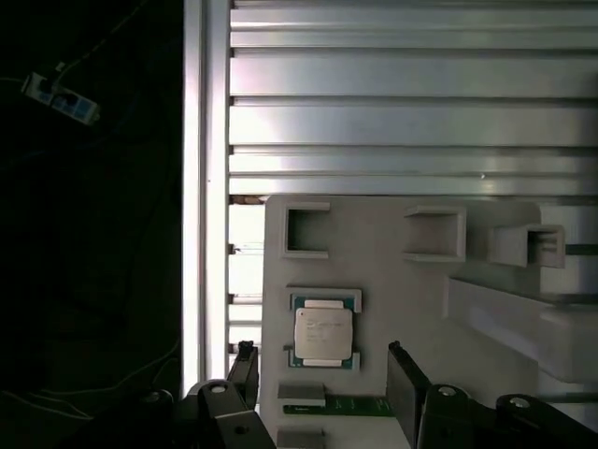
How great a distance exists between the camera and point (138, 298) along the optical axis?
1.112 metres

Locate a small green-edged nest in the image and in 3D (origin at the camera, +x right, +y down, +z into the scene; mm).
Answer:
[324, 301], at (21, 52, 278)

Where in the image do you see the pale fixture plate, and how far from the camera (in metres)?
(392, 280), 0.289 metres

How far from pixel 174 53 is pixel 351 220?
1.055 meters

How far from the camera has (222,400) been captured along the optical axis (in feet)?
0.323

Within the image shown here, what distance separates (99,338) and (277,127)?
3.556ft

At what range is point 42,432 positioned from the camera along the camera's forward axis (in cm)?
112.6

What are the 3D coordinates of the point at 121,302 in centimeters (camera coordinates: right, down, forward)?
(-53.0, 21.4, 111.2)

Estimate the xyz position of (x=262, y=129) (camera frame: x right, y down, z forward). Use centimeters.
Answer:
(-2.8, -8.2, 29.8)

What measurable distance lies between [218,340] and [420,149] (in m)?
0.223

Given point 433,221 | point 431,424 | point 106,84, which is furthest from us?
point 106,84

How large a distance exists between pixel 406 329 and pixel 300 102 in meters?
0.200

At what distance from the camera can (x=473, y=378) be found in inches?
11.37

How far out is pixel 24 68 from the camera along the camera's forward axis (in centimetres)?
110.8

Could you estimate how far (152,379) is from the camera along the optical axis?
3.664ft

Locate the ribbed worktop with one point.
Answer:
(411, 93)

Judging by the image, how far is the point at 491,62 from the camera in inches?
11.65

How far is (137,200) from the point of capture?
1108mm

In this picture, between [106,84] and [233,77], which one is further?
[106,84]

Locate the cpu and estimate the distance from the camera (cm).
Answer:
(324,332), 27.6 cm

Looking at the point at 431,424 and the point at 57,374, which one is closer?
the point at 431,424
